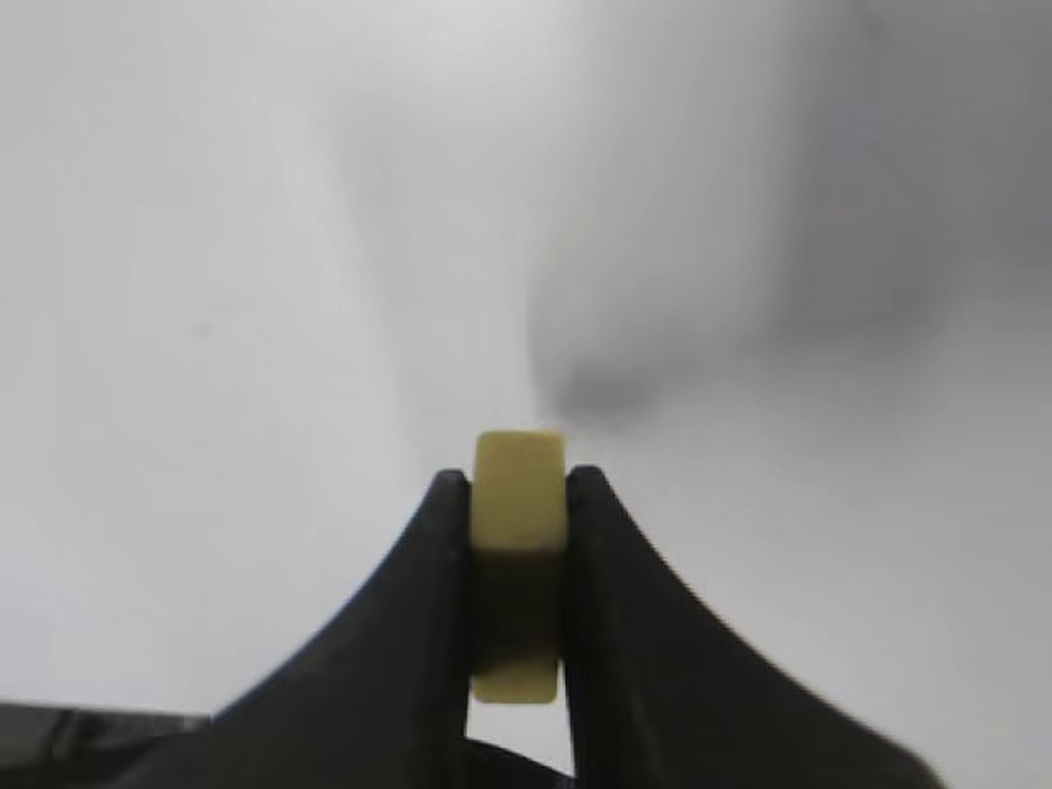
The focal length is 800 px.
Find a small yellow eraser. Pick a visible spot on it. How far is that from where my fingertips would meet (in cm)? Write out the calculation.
Where the fingertips would meet: at (522, 533), depth ≈ 12.1 cm
Small yellow eraser: at (521, 469), depth ≈ 10.6 cm
Ahead = object depth − fingertip depth = 10.6 − 12.1 = -1.5 cm
Right of the fingertips ≈ 0.0 cm
Down from the fingertips ≈ -1.2 cm
Total distance = √(ahead² + right² + down²) = √((-1.5)² + 0.0² + (-1.2)²) = 1.9 cm
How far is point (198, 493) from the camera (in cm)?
17.5
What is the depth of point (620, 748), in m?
0.06
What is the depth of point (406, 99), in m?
0.12
